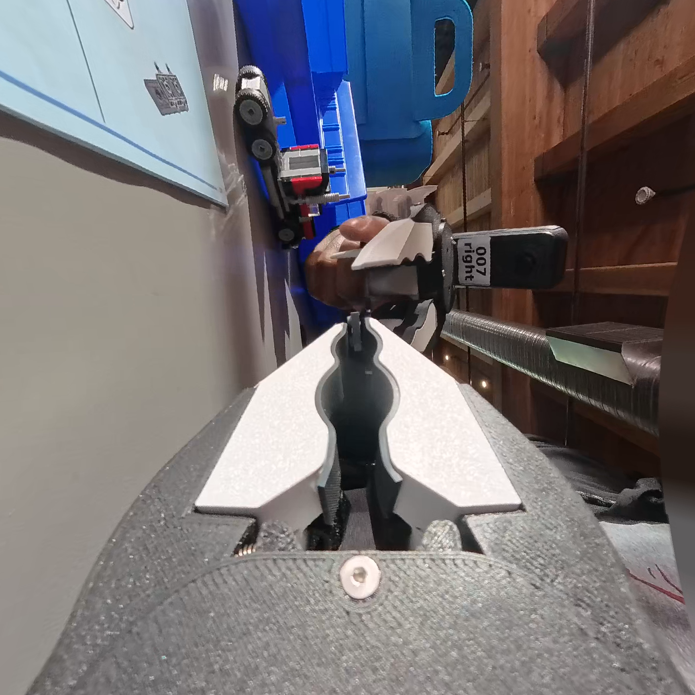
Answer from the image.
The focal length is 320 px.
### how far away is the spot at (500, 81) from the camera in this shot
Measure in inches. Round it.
137 inches.

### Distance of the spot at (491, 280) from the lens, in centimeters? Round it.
27 centimeters.

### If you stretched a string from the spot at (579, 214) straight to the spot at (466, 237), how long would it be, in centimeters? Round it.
303 centimeters.

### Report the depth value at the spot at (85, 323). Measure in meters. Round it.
0.07 meters.

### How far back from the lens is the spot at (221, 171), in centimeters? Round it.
18 centimeters.

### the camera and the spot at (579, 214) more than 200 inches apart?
No.

